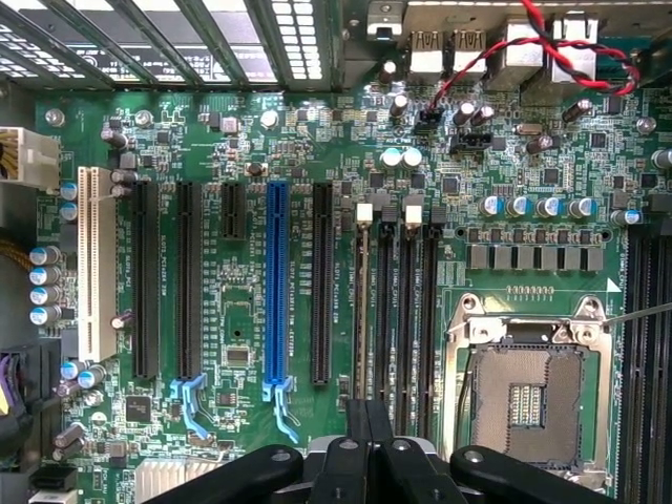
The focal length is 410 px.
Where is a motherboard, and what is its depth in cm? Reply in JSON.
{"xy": [276, 257], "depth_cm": 18.7}
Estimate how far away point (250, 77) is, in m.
0.179
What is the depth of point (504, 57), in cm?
16.3
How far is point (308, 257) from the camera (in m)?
0.194
